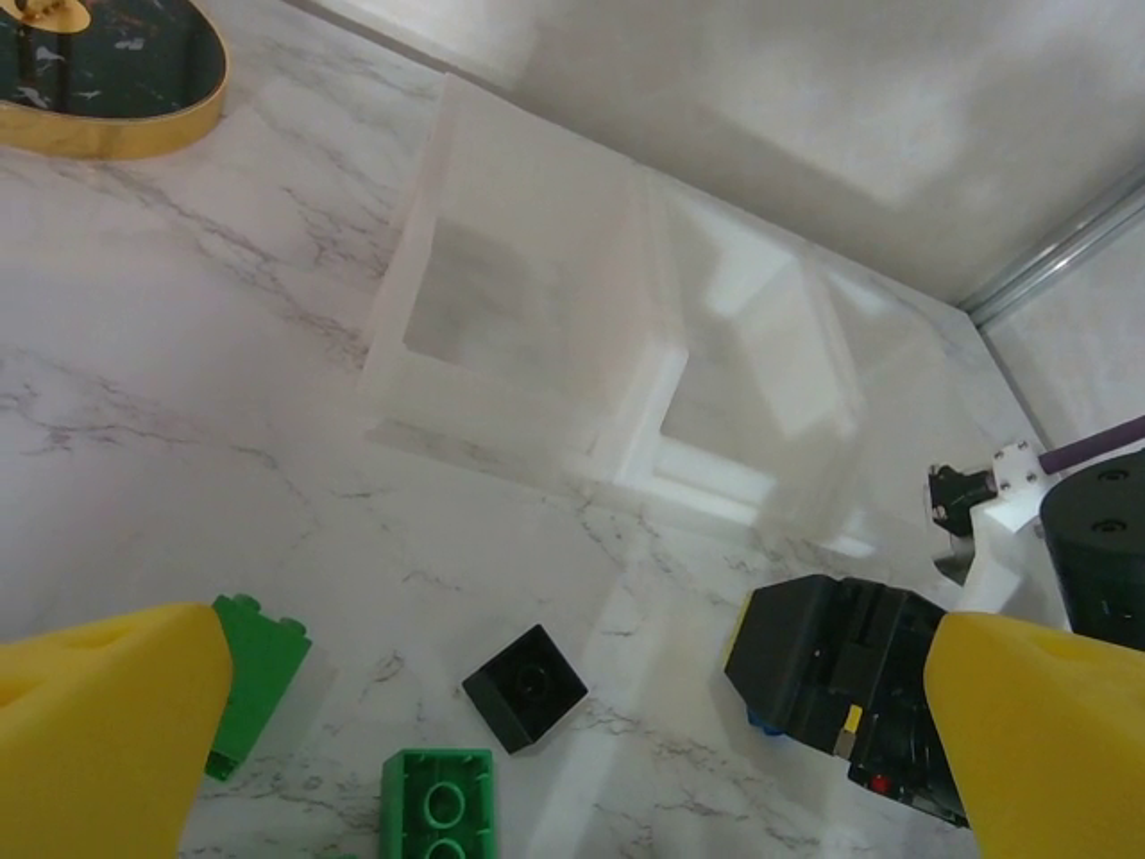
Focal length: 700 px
Input: Not the length, the width: how wide is the black brick (cm)? Return JSON.
Output: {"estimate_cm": 3.6}
Input: What's the depth to the black brick (cm)? Return JSON.
Output: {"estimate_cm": 25.3}
